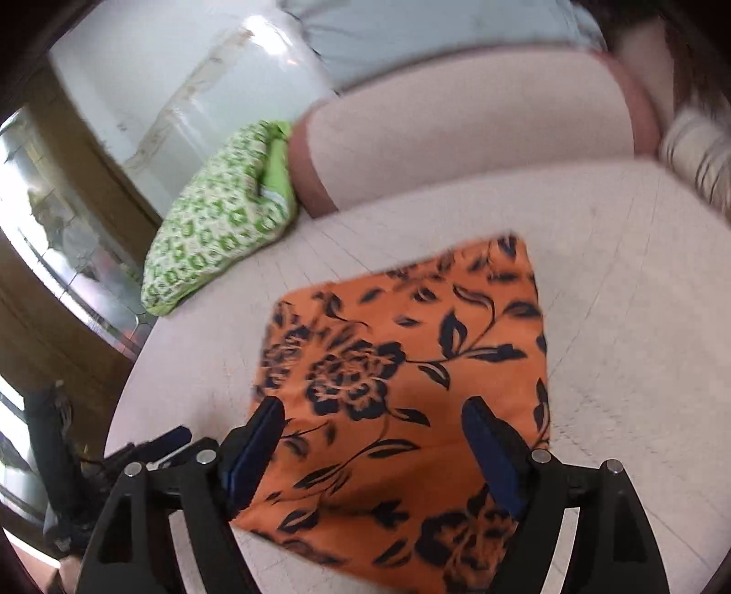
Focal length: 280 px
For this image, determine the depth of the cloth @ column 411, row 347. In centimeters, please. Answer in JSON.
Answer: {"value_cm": 19.7}
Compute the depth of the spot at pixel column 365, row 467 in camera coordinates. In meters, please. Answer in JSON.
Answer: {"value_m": 0.152}
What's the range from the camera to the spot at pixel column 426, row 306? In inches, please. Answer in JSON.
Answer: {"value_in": 8.4}
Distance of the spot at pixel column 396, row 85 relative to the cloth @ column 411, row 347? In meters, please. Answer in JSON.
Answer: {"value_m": 0.475}
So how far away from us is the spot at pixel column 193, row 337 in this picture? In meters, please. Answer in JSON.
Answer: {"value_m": 0.481}
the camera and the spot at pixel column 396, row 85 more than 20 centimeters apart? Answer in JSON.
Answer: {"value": true}
